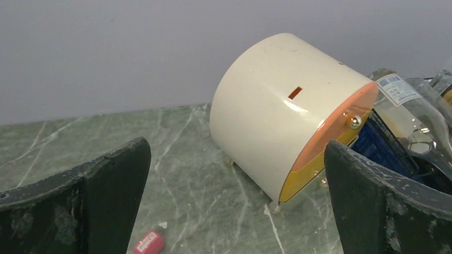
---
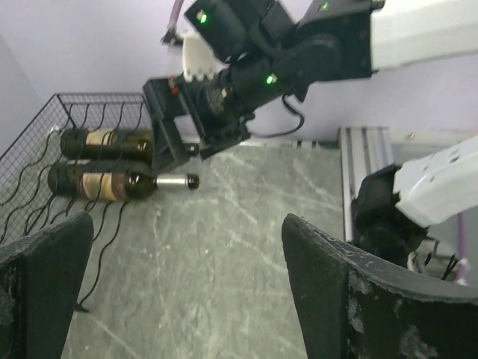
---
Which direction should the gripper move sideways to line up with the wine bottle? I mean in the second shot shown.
left

